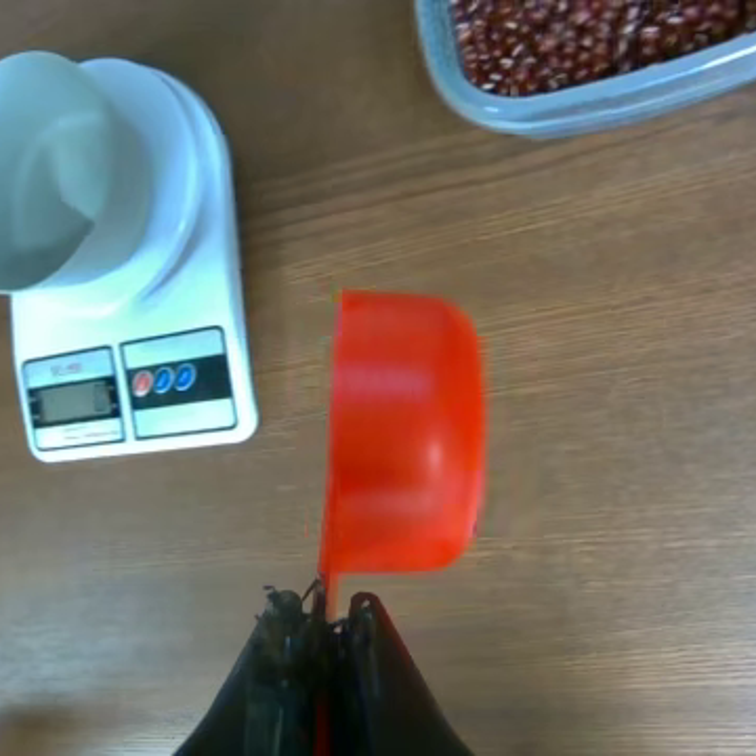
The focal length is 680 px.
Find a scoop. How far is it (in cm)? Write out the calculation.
Pixel: (406, 412)
Endpoints: (398, 572), (417, 298)
Size in the image = √((417 − 398)² + (572 − 298)²) = 275 px
True size ≈ 4.1 cm
Distance from the camera = focal length × true size ÷ size in the image = 680 × 4.1 ÷ 275 = 10.1 cm
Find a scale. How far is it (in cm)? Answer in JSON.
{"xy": [129, 343], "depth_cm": 38.3}
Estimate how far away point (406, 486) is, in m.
0.095
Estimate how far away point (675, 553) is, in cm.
29.6
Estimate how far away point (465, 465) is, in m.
0.097
